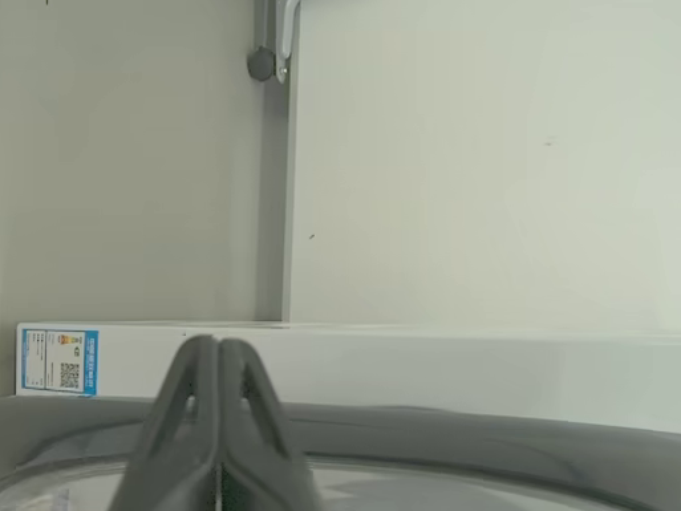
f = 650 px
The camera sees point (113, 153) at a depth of 0.792 metres.
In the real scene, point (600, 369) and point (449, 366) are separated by 0.101 metres, point to point.
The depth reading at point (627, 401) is 0.478 metres.
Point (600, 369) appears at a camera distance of 0.480 metres.
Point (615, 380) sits 0.479 metres from the camera.
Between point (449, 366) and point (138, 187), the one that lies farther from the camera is point (138, 187).
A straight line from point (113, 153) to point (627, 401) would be 0.618 metres long.
